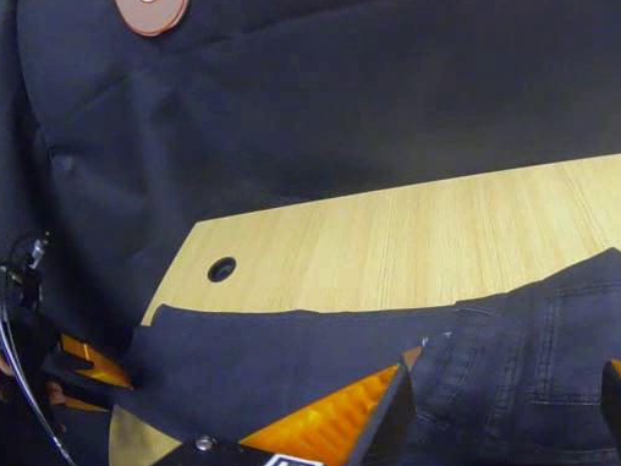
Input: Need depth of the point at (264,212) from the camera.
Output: That's 75 cm.
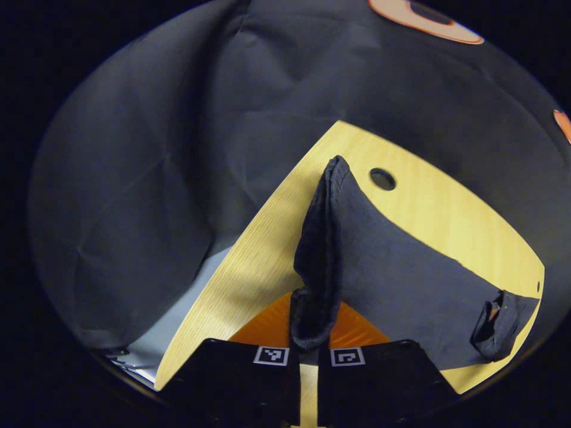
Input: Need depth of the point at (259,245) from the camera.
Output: That's 19 cm.
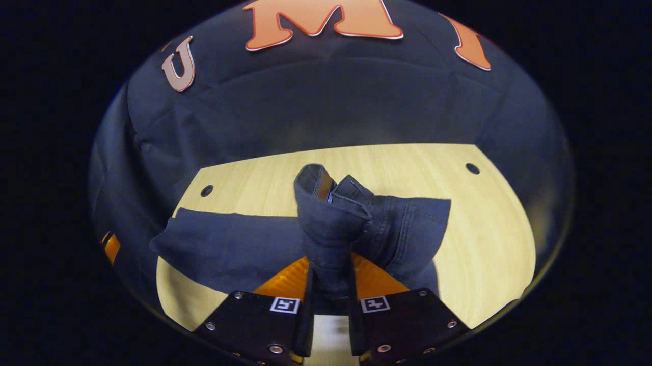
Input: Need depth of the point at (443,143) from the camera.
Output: That's 46 cm.
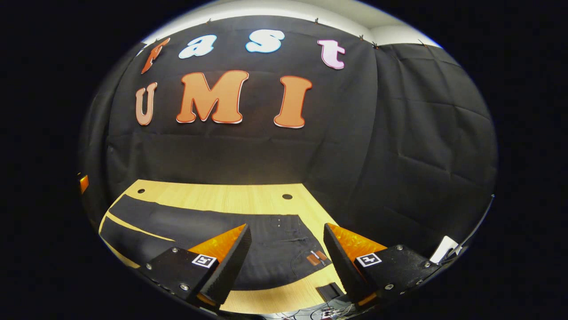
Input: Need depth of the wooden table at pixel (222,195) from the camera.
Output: That's 66 cm.
